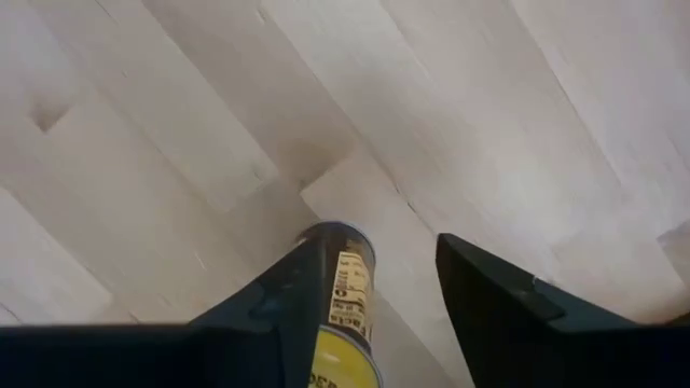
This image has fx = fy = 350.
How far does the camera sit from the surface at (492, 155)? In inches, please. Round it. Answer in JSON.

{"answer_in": 7}

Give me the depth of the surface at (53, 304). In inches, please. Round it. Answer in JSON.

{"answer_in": 9}

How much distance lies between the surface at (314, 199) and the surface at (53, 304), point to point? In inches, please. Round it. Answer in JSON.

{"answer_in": 8}

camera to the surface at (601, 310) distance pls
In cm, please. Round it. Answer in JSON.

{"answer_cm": 6}

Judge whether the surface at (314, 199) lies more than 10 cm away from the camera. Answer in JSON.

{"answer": true}

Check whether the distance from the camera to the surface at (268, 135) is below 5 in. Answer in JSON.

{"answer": false}

